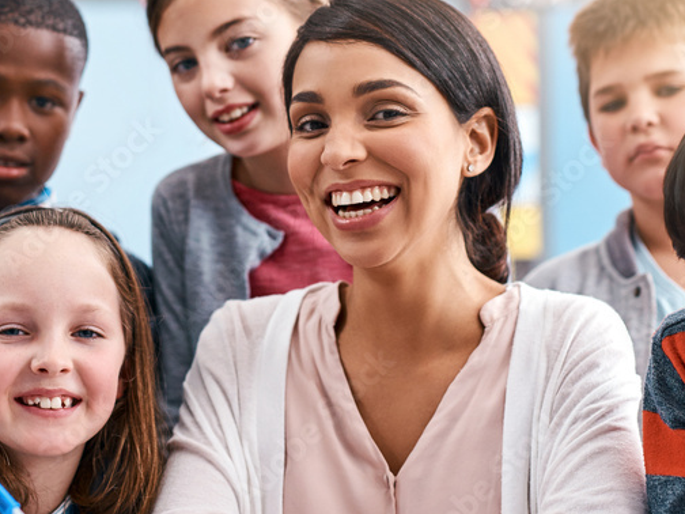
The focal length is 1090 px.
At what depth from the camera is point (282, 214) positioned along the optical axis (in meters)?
1.75

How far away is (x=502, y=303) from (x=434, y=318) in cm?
8

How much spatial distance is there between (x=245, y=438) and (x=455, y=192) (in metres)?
0.39

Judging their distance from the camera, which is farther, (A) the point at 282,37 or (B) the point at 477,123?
(A) the point at 282,37

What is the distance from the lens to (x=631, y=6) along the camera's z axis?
5.81 ft

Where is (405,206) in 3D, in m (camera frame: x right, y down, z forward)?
(0.07, -0.06, 1.29)

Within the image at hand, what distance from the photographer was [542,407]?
1203mm

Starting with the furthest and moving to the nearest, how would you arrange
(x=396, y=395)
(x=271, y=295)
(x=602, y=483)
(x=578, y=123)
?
(x=578, y=123) > (x=271, y=295) > (x=396, y=395) > (x=602, y=483)

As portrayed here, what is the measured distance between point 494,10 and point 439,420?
243cm

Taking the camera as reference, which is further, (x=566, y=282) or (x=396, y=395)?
(x=566, y=282)

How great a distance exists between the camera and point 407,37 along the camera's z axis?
1.28 m

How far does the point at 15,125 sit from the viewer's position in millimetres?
1605

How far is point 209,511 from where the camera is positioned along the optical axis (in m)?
1.20

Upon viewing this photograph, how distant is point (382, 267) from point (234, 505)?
0.33m

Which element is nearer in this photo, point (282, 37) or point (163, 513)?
point (163, 513)

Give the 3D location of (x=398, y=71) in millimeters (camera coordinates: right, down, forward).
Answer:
(66, -215, 1271)

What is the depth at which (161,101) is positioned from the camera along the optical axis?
3.46m

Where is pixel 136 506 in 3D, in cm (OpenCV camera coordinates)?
(-24, 29, 128)

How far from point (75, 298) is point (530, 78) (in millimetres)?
2389

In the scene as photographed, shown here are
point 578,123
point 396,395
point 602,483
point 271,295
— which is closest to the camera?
point 602,483

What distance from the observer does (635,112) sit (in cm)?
170

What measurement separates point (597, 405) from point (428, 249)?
0.98 ft

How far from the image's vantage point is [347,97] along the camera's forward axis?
1273mm
